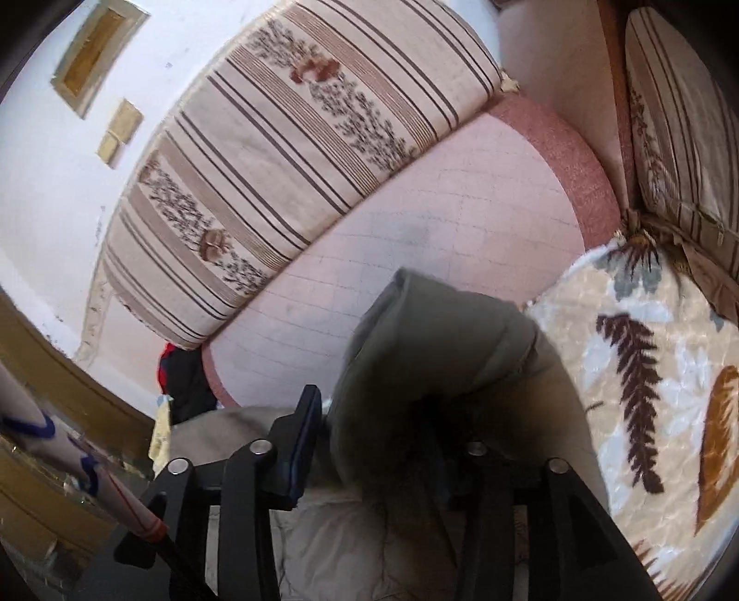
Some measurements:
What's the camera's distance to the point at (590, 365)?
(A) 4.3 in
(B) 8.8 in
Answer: B
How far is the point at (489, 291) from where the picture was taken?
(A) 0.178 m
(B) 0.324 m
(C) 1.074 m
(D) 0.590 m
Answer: B
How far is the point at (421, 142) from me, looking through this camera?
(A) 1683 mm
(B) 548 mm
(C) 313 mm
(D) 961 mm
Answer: C
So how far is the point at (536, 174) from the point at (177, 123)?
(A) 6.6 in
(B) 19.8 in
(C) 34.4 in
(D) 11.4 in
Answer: B
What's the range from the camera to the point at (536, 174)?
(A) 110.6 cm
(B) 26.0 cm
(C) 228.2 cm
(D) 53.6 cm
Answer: B
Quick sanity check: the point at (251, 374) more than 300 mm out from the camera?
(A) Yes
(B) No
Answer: A
